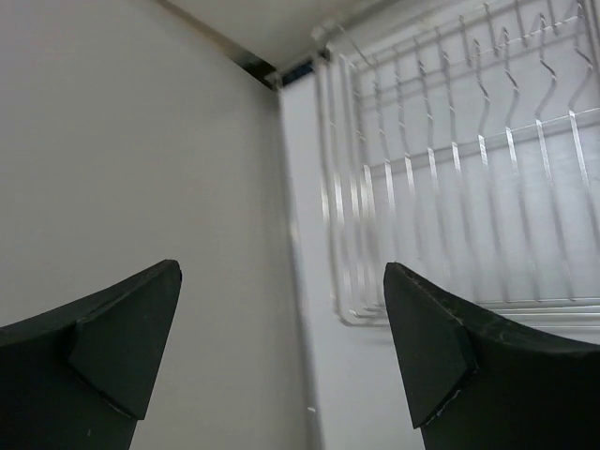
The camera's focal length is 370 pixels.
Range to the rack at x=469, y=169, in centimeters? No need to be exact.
roughly 46 centimeters
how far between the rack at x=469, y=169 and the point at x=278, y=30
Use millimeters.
roughly 383 millimeters
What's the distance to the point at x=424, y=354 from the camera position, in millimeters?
roughly 102 millimeters
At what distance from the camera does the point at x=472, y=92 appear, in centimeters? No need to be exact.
roughly 47 centimeters
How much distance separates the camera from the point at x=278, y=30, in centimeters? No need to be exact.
roughly 61 centimeters
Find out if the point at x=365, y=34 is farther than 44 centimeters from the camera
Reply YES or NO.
YES
